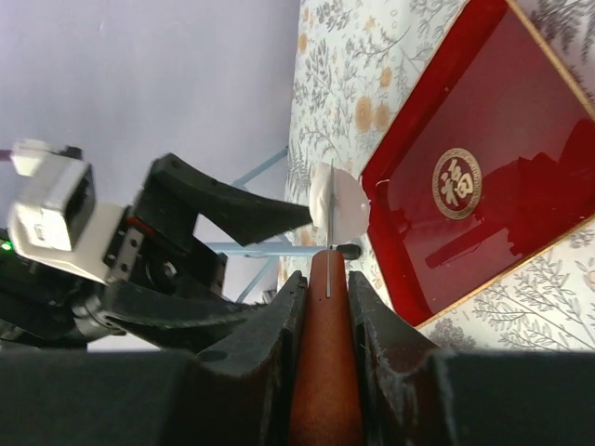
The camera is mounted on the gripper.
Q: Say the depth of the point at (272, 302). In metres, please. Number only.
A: 0.108
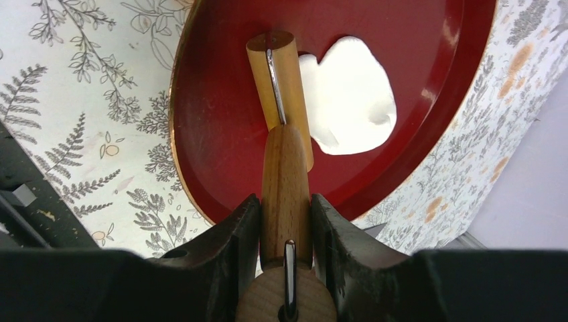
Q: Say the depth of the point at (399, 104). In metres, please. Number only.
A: 0.301
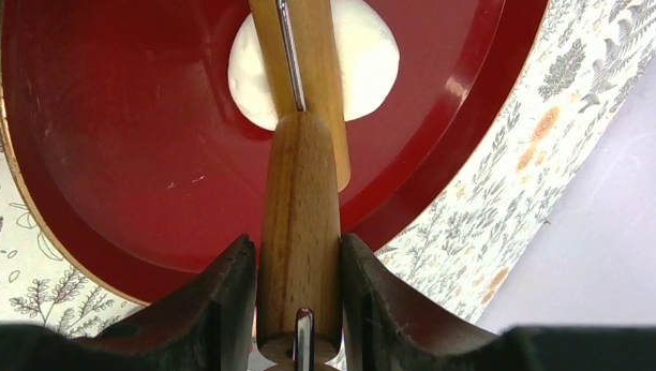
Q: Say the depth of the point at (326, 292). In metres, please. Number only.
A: 0.119
